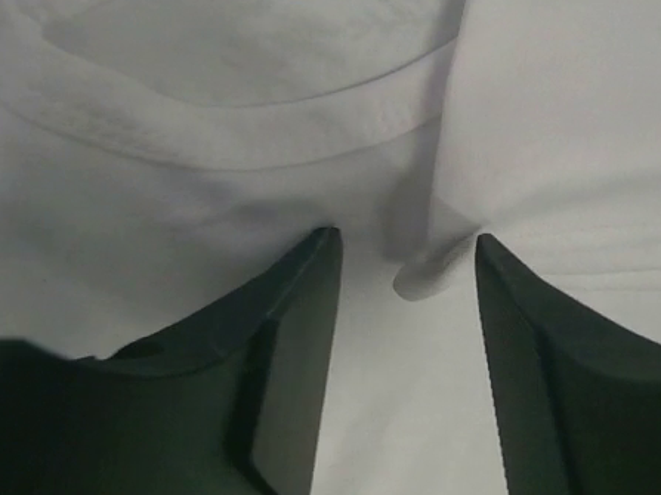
lateral gap to the white t-shirt near (240,67): 0.036 m to the left
TCP to the white t-shirt near (240,67) along tool axis: 0.019 m
